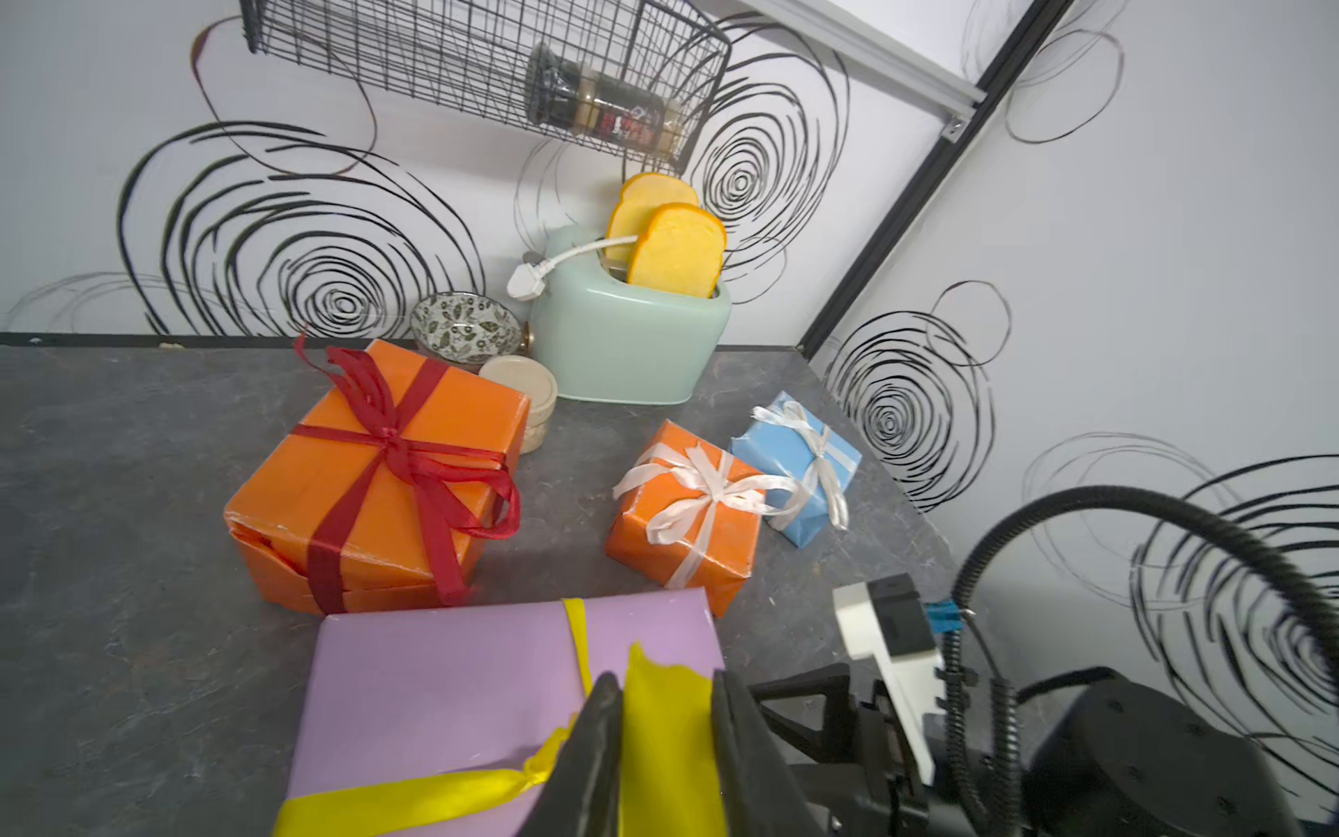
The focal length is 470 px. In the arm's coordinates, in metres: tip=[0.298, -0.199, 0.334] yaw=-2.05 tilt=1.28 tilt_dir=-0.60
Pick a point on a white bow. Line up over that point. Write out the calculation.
White bow: at (705, 483)
Where the gripper would land: (665, 687)
Gap right in the picture: about 0.140 m
Gap up in the picture: about 0.260 m
Picture right, in the arm's axes = (cos(yaw), sin(yaw)) = (cos(-2.05), sin(-2.05)) = (-0.461, -0.887)
Picture up, in the arm's axes = (-sin(yaw), cos(yaw)) = (0.887, -0.461)
Move = gap right * picture right + gap up * picture up = 0.140 * (-0.461, -0.887) + 0.260 * (0.887, -0.461) = (0.166, -0.244) m
Goal = tip + move = (0.298, -0.199) + (0.166, -0.244) = (0.464, -0.443) m
Length of the move = sqrt(0.166^2 + (-0.244)^2) = 0.295 m
Lined up before the move (within 0.02 m)? 0.295 >= 0.02, so no
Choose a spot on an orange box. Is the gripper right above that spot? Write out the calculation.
Orange box: at (472, 406)
Where the gripper would land: (665, 687)
Gap right in the picture: about -0.087 m
Gap up in the picture: about 0.258 m
Picture right, in the arm's axes = (cos(yaw), sin(yaw)) = (cos(-2.05), sin(-2.05)) = (-0.461, -0.887)
Picture up, in the arm's axes = (-sin(yaw), cos(yaw)) = (0.887, -0.461)
Move = gap right * picture right + gap up * picture up = -0.087 * (-0.461, -0.887) + 0.258 * (0.887, -0.461) = (0.269, -0.042) m
Goal = tip + move = (0.298, -0.199) + (0.269, -0.042) = (0.567, -0.241) m
Length of the move = sqrt(0.269^2 + (-0.042)^2) = 0.272 m
Lined up (within 0.02 m)? 0.272 >= 0.02, so no
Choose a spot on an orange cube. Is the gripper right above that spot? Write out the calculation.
Orange cube: at (731, 563)
Where the gripper would land: (665, 687)
Gap right in the picture: about 0.168 m
Gap up in the picture: about 0.189 m
Picture right, in the arm's axes = (cos(yaw), sin(yaw)) = (cos(-2.05), sin(-2.05)) = (-0.461, -0.887)
Picture up, in the arm's axes = (-sin(yaw), cos(yaw)) = (0.887, -0.461)
Move = gap right * picture right + gap up * picture up = 0.168 * (-0.461, -0.887) + 0.189 * (0.887, -0.461) = (0.090, -0.236) m
Goal = tip + move = (0.298, -0.199) + (0.090, -0.236) = (0.388, -0.435) m
Length of the move = sqrt(0.090^2 + (-0.236)^2) = 0.253 m
Lined up (within 0.02 m)? 0.253 >= 0.02, so no
